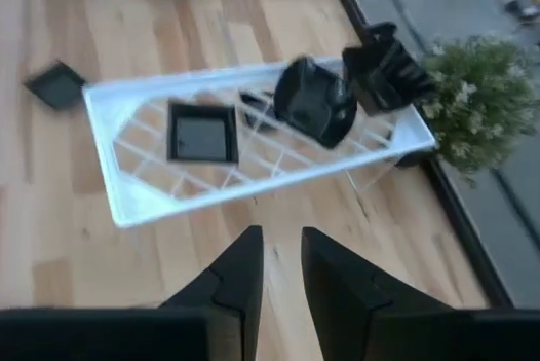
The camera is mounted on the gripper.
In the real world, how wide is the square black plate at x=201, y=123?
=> That'd be about 5.8 cm.
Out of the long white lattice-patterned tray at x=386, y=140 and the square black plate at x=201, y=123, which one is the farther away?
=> the long white lattice-patterned tray
